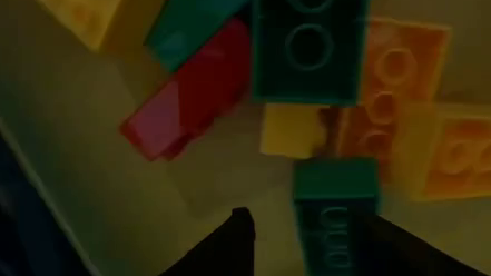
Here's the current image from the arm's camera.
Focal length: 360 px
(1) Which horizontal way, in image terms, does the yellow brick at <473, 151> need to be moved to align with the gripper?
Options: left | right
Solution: left
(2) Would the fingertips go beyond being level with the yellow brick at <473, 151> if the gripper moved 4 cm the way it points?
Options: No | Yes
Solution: Yes
